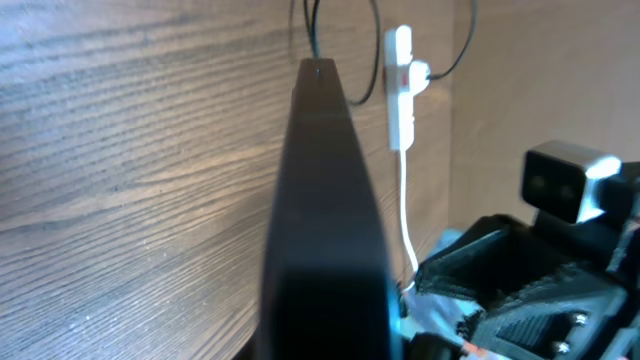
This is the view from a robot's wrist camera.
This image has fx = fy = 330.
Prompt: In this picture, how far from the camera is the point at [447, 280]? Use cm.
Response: 22.5 centimetres

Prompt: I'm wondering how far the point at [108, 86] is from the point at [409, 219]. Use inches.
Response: 24.8 inches

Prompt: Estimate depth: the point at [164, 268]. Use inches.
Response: 10.8 inches

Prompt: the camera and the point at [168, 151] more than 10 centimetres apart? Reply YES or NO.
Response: YES

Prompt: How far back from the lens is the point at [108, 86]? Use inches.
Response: 8.8 inches

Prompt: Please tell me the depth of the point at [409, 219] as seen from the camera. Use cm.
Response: 72.9 centimetres

